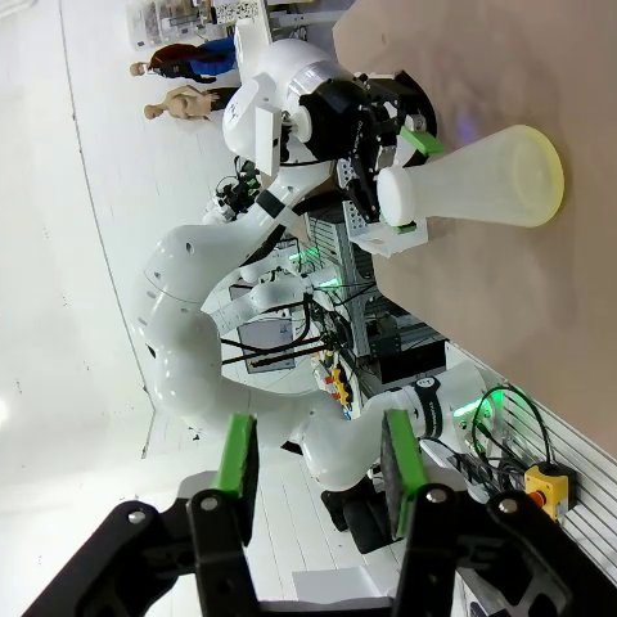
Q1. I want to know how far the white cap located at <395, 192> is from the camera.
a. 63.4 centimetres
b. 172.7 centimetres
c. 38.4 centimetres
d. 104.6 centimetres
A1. c.

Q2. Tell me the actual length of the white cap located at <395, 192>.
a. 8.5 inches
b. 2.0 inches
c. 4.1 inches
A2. b.

